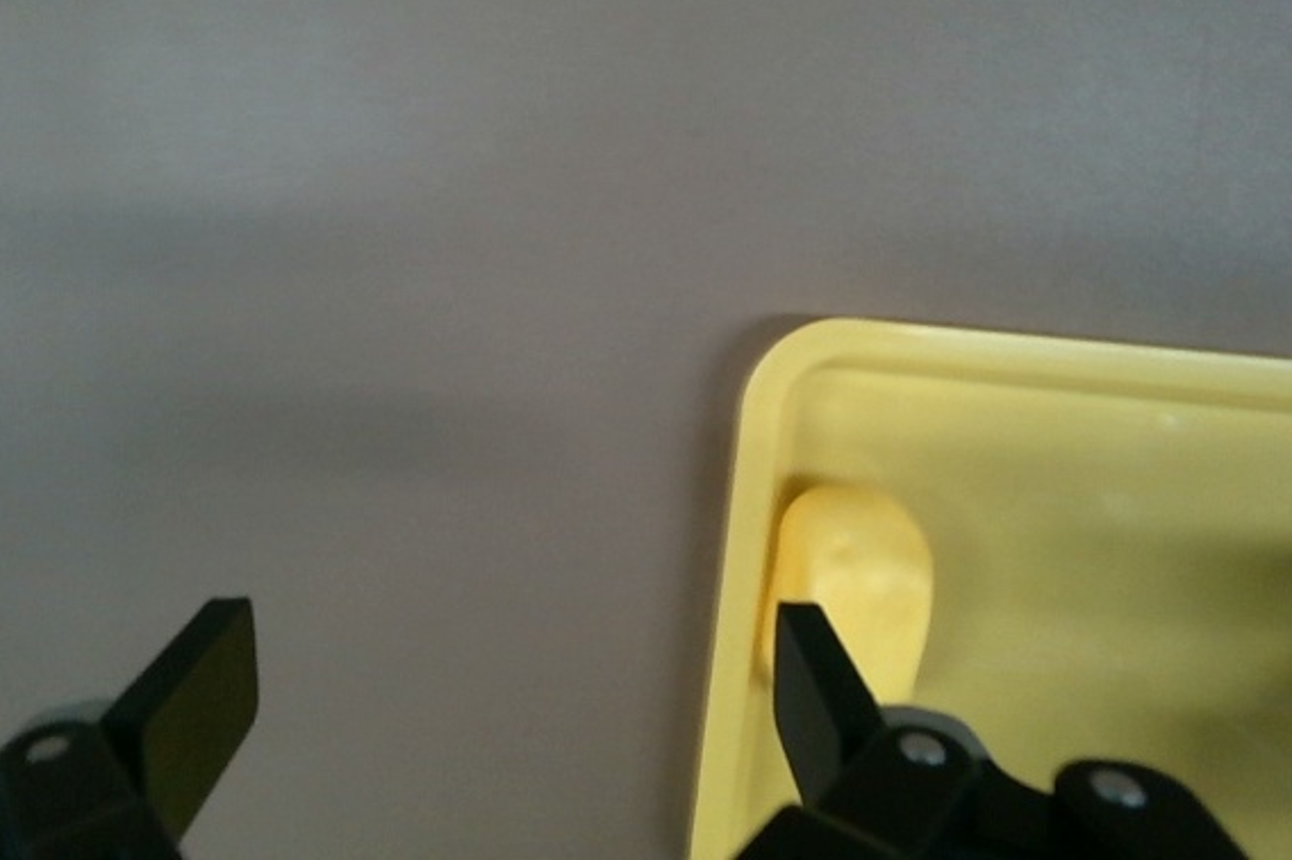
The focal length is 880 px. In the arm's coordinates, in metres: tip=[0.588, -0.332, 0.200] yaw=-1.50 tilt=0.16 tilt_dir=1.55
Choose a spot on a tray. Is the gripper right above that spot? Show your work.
Tray: pixel (1097, 490)
Going straight down, the gripper lands at: (622, 444)
Offset right in the picture: about 0.178 m
Offset up in the picture: about -0.017 m
Picture right, in the arm's axes = (cos(yaw), sin(yaw)) = (cos(-1.50), sin(-1.50)) = (0.071, -0.997)
Picture up, in the arm's axes = (-sin(yaw), cos(yaw)) = (0.997, 0.071)
Move = offset right * picture right + offset up * picture up = 0.178 * (0.071, -0.997) + (-0.017) * (0.997, 0.071) = (-0.004, -0.179) m
Target = tip + move = (0.588, -0.332) + (-0.004, -0.179) = (0.584, -0.511) m
Distance to move = sqrt((-0.004)^2 + (-0.179)^2) = 0.179 m
Lined up (within 0.02 m)? 0.179 >= 0.02, so no
